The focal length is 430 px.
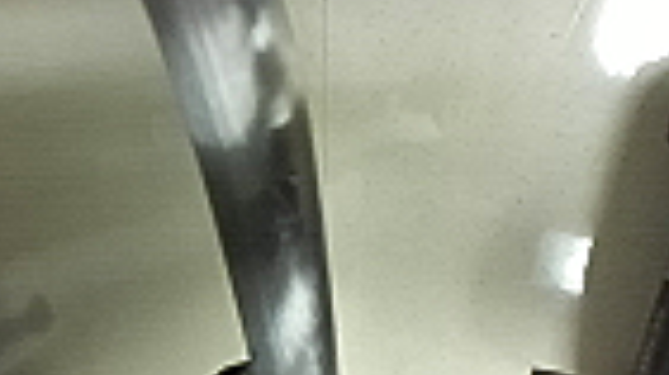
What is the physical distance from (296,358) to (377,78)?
24.76 inches

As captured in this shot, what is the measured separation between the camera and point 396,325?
896mm

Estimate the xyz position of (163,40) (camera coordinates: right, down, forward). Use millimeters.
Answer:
(-59, -51, 148)

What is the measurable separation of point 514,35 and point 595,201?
291 mm

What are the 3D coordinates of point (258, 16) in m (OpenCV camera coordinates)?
(-0.028, -0.064, 0.161)

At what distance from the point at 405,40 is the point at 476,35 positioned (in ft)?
0.375

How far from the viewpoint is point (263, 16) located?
164 millimetres

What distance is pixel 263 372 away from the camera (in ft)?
0.633

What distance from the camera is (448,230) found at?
2.587ft

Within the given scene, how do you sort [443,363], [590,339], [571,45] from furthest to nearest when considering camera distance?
[443,363] > [590,339] > [571,45]

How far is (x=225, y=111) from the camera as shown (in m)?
0.157

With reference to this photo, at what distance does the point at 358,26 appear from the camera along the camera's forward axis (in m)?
0.747

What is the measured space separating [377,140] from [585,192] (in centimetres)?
35.1

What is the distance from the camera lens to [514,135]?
0.701 m

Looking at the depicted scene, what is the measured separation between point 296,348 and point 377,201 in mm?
633

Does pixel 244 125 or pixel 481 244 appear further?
pixel 481 244

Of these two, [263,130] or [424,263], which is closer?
[263,130]

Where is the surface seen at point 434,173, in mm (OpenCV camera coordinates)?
(179, -25, 769)

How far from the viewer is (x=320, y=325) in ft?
0.647

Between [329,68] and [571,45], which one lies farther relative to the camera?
[329,68]

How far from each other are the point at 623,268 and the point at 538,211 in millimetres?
156

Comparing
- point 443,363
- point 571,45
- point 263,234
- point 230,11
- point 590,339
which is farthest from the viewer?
point 443,363

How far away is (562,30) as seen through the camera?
0.631 meters
